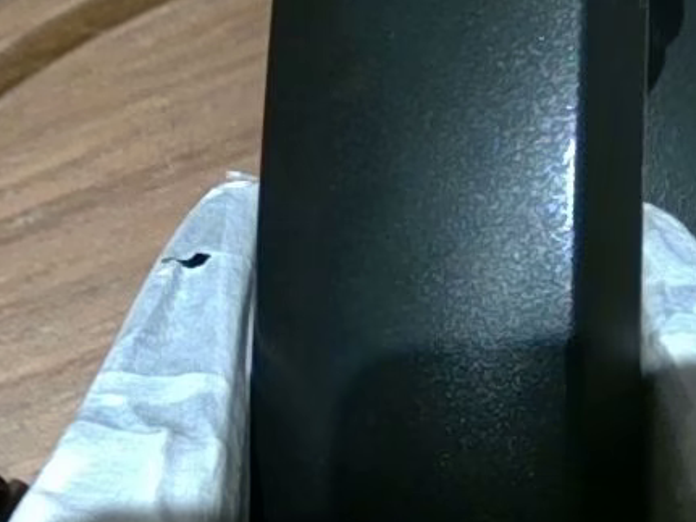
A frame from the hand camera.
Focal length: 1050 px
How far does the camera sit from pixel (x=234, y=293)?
9.6 centimeters
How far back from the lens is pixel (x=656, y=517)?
8.5 centimeters
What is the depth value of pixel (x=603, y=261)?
9.0 centimeters
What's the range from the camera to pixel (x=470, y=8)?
9.7 centimeters
